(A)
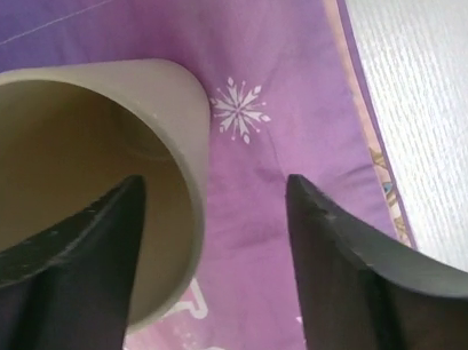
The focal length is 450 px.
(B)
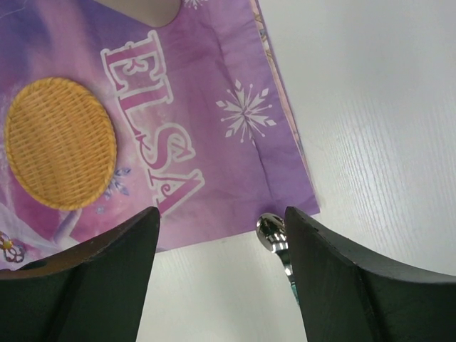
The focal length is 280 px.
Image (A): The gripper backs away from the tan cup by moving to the right.
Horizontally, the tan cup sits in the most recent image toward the left.
